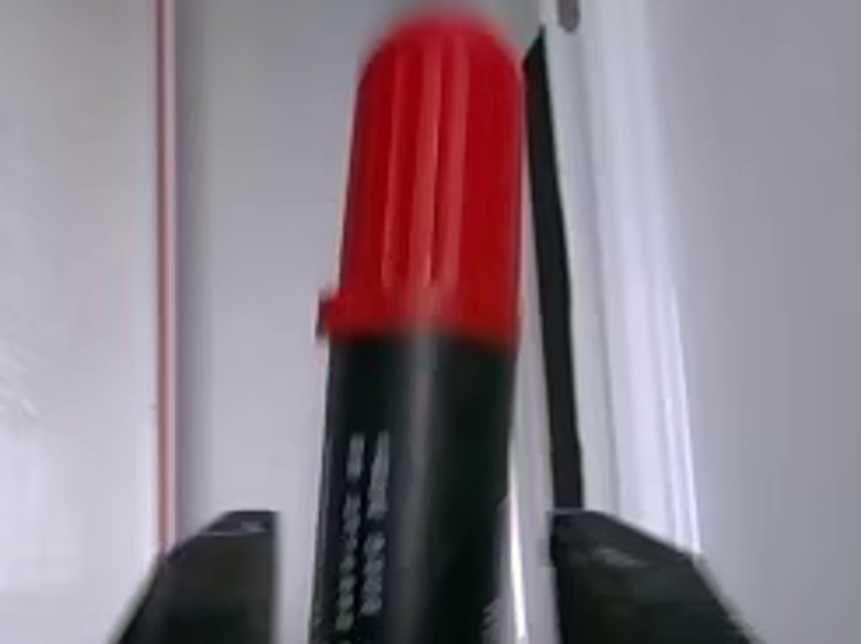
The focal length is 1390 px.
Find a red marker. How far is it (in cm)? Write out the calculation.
Location: (421, 316)
Edges: (316, 568), (495, 575)
Apparent span = sqrt((495 - 316)**2 + (575 - 568)**2) = 179 px
Physical span ~ 1.6 cm
Depth = focal length * physical span / apparent span = 1390 * 1.6 / 179 = 12.4 cm
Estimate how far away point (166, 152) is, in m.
0.168
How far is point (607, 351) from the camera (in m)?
0.164
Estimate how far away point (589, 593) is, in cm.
10.7
